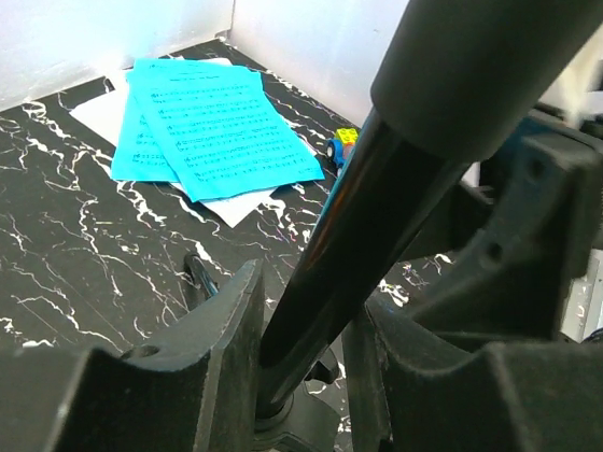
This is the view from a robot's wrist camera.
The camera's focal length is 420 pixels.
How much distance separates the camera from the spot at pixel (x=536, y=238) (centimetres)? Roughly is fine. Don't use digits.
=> Fifteen centimetres
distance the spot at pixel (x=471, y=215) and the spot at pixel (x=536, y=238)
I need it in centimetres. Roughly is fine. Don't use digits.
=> Seven centimetres
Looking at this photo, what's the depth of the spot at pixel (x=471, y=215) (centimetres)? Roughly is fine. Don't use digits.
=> Twenty-two centimetres
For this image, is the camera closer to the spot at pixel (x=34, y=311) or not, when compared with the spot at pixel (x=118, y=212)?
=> Yes
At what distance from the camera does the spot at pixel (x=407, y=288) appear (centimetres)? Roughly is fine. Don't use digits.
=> Fifty-four centimetres
